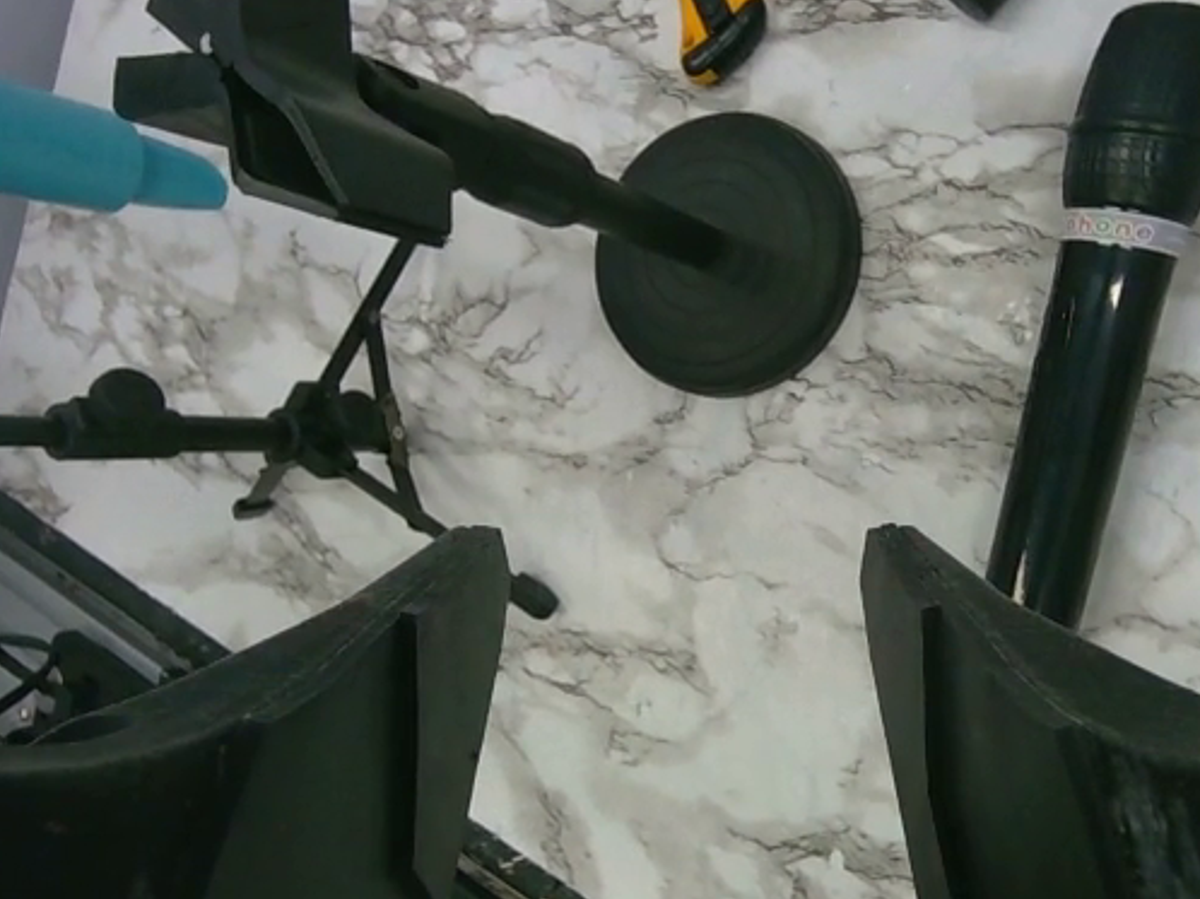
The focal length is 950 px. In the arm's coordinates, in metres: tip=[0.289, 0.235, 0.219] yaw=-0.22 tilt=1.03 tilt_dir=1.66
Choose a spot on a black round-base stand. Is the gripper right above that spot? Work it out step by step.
Black round-base stand: at (733, 326)
Where the gripper would land: (967, 521)
Offset right in the image ~ -0.080 m
Offset up in the image ~ 0.072 m
Image right, in the arm's axes = (cos(yaw), sin(yaw)) = (cos(-0.22), sin(-0.22)) = (0.976, -0.218)
Image up, in the arm's axes = (-sin(yaw), cos(yaw)) = (0.218, 0.976)
Move = offset right * image right + offset up * image up = -0.080 * (0.976, -0.218) + 0.072 * (0.218, 0.976) = (-0.062, 0.088) m
Goal = tip + move = (0.289, 0.235) + (-0.062, 0.088) = (0.227, 0.323) m
Distance to move = sqrt((-0.062)**2 + 0.088**2) = 0.108 m
Lined up (within 0.02 m)? 0.108 >= 0.02, so no
